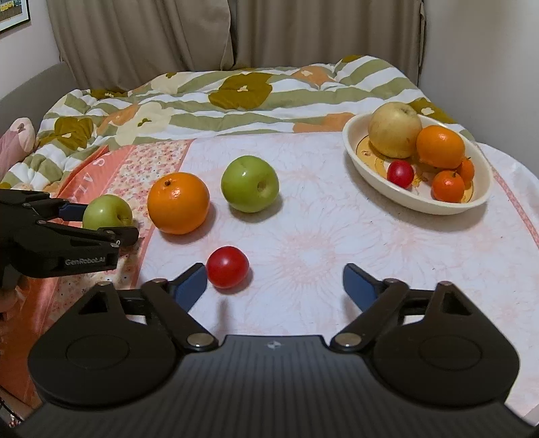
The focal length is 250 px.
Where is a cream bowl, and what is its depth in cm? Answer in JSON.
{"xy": [418, 207], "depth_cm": 20.8}
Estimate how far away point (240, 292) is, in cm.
18.8
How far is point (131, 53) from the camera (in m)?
1.084
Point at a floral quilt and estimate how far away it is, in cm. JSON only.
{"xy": [216, 98], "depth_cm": 88.9}
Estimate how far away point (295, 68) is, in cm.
114.6
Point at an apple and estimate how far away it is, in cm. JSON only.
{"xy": [108, 212], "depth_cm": 19.9}
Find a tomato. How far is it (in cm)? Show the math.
Pixel: (227, 267)
Edges: (220, 247), (235, 287)
Apparent span = √((235 − 220)² + (287 − 247)²) = 43 px
Physical span ≈ 3.2 cm
Distance = focal length × physical span ÷ apparent span = 250 × 3.2 ÷ 43 = 18.6 cm
